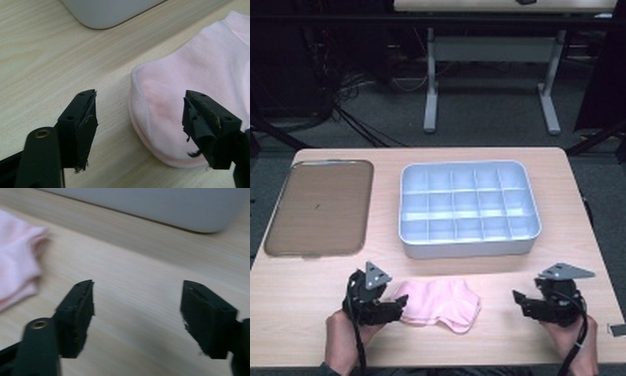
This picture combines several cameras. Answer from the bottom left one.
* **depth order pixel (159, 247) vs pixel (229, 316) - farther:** pixel (159, 247)
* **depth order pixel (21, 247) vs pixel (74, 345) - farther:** pixel (21, 247)
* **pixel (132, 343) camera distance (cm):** 13.1
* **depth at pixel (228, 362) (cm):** 11.9
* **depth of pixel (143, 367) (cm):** 12.3
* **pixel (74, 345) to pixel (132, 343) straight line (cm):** 7.0
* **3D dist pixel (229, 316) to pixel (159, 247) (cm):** 11.4
